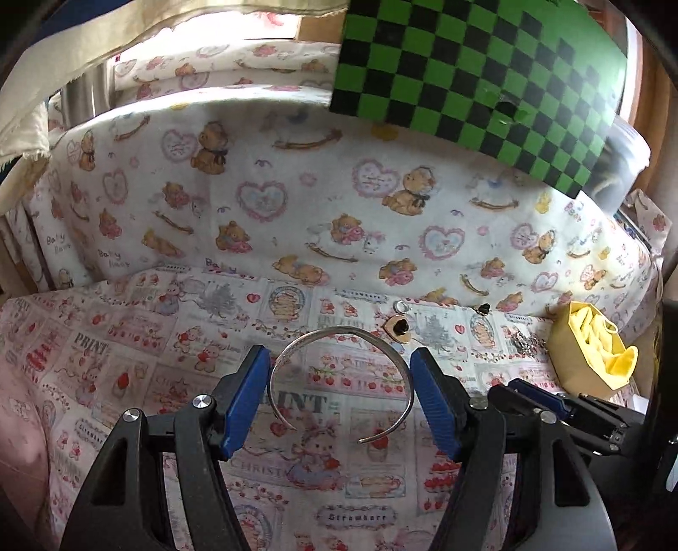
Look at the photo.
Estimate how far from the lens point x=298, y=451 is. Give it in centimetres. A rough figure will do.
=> 12
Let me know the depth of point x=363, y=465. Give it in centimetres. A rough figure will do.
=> 12
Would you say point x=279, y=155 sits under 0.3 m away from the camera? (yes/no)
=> yes
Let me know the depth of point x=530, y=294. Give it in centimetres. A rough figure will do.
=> 21
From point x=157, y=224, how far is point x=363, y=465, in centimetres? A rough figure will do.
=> 23
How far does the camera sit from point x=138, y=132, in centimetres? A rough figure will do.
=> 12
